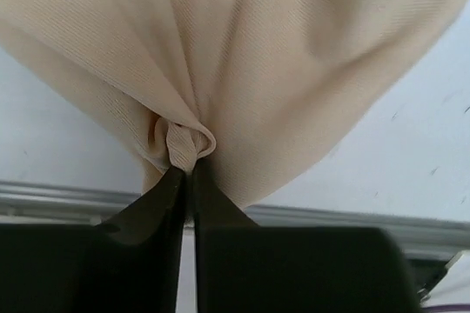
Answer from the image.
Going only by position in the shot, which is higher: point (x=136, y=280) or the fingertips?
the fingertips

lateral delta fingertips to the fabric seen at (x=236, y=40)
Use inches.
0.8 inches right

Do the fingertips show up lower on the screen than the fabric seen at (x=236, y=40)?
yes

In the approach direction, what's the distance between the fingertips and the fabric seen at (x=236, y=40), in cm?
4.3 centimetres

